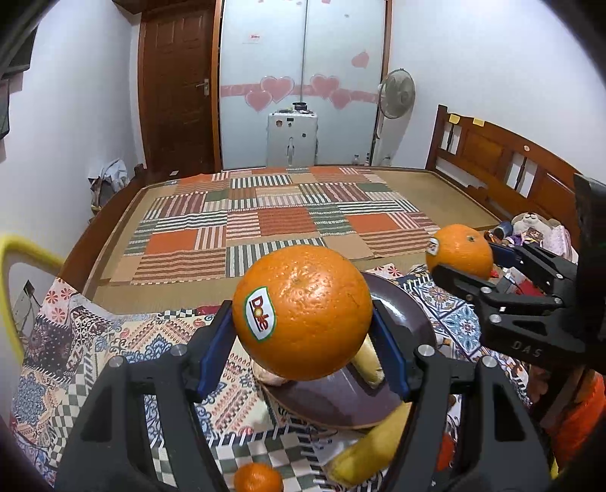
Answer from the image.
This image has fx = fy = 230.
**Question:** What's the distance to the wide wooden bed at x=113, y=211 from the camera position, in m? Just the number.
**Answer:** 0.687

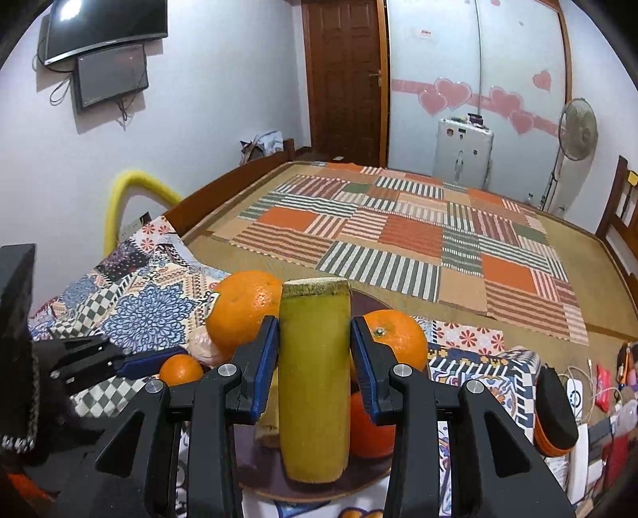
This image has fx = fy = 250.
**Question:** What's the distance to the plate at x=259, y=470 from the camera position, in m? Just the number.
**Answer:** 0.118

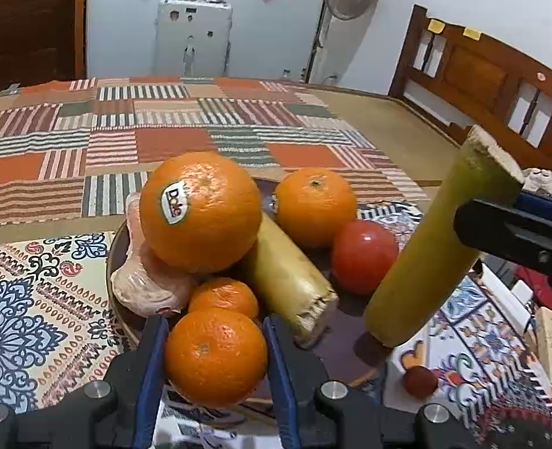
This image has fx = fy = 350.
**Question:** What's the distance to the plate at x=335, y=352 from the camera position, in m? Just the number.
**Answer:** 0.188

